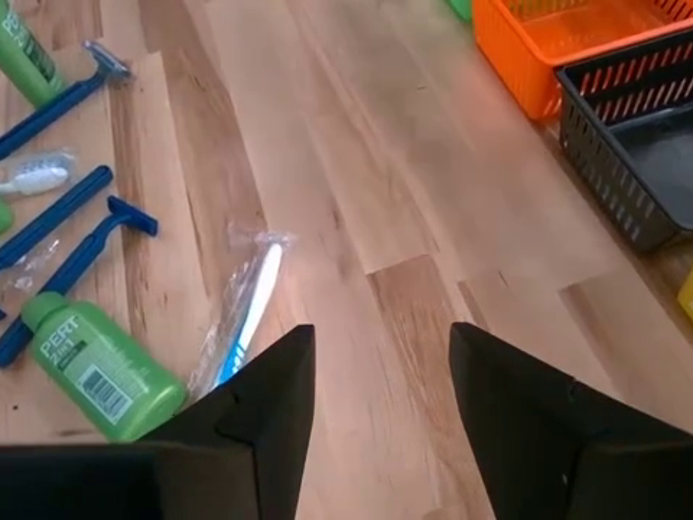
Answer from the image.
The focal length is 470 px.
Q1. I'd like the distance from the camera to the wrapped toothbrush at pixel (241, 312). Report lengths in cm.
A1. 24.9

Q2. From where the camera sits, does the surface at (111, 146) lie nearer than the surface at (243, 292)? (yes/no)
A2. No.

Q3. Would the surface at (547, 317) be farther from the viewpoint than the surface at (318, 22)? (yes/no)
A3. No.

